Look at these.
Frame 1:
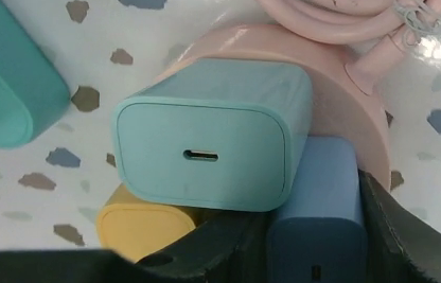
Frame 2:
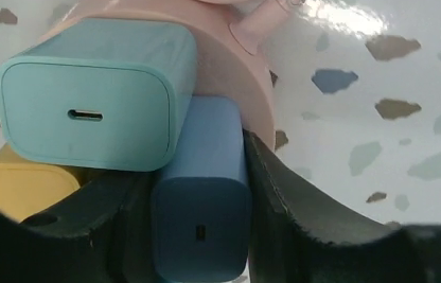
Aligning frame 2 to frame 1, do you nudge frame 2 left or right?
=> right
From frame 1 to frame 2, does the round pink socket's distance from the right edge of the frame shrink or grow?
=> grow
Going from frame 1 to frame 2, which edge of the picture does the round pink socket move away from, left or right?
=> right
